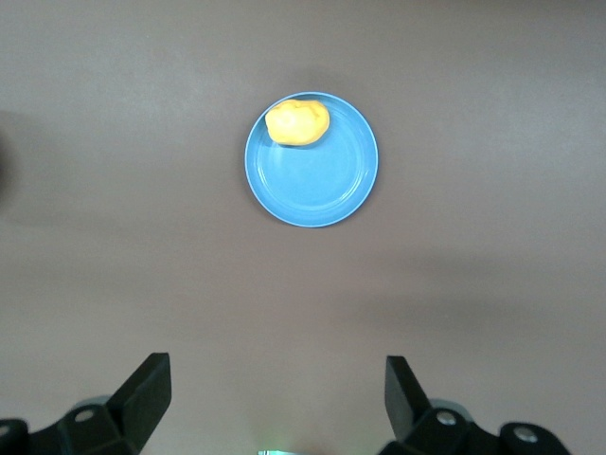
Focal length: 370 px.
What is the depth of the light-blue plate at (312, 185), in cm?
54.8
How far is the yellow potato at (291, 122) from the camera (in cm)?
52.3
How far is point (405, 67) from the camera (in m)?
0.540
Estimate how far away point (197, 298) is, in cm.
61.4
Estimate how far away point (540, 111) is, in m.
0.547
